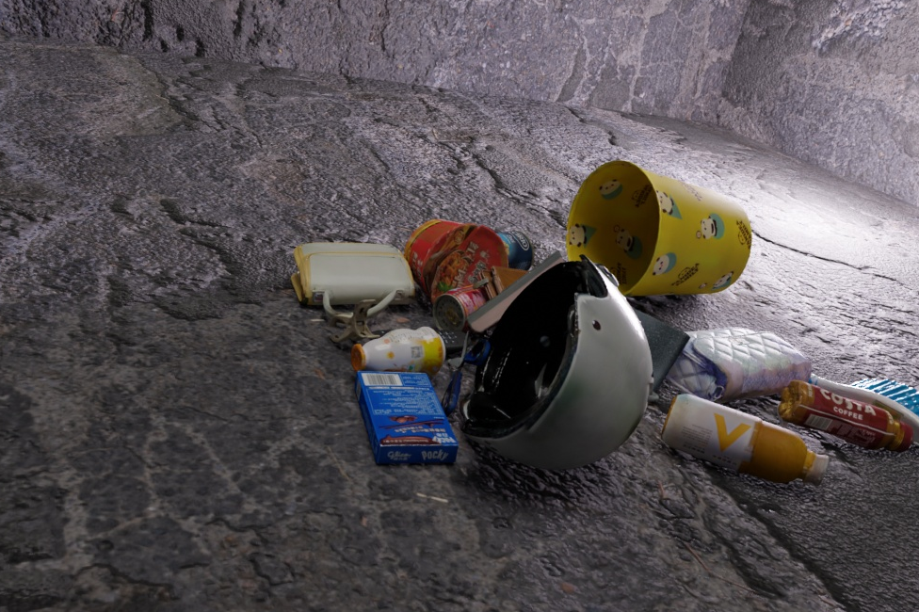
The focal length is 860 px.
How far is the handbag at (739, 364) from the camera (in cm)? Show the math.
Opposite edges: (667, 375), (811, 375)
Actual size ≈ 20.4 cm
Apparent size = 811 - 667 = 144 px
Depth = focal length × actual size / apparent size = 860 × 20.4 / 144 = 121.8 cm
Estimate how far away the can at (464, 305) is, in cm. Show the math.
Opposite edges: (432, 315), (490, 297)
Actual size ≈ 8.5 cm
Apparent size = √((490 - 432)² + (315 - 297)²) = 61 px
Depth = focal length × actual size / apparent size = 860 × 8.5 / 61 = 119.8 cm
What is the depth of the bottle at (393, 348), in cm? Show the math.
Opposite edges: (352, 346), (446, 352)
Actual size ≈ 11.3 cm
Apparent size = √((446 - 352)² + (352 - 346)²) = 94 px
Depth = focal length × actual size / apparent size = 860 × 11.3 / 94 = 103.4 cm
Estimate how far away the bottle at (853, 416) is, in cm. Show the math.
Opposite edges: (780, 397), (912, 441)
Actual size ≈ 18.2 cm
Apparent size = √((912 - 780)² + (441 - 397)²) = 139 px
Depth = focal length × actual size / apparent size = 860 × 18.2 / 139 = 112.6 cm
